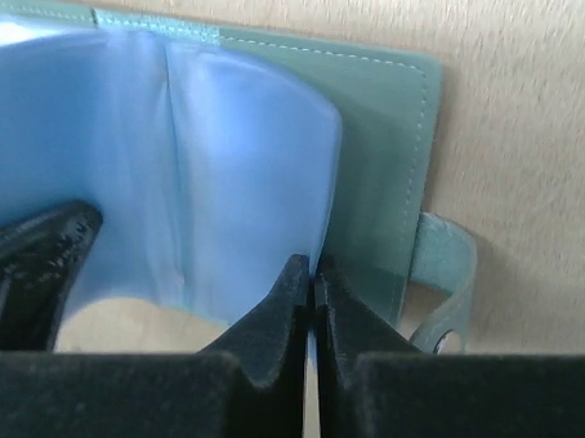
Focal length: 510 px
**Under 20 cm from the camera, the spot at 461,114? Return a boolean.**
True

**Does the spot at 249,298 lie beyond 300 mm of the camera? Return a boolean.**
False

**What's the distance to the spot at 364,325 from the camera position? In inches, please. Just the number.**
3.6

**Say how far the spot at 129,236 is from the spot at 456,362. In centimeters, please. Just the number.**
15.4

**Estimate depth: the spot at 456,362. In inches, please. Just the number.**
1.3

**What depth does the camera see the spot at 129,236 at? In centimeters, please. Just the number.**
17.3

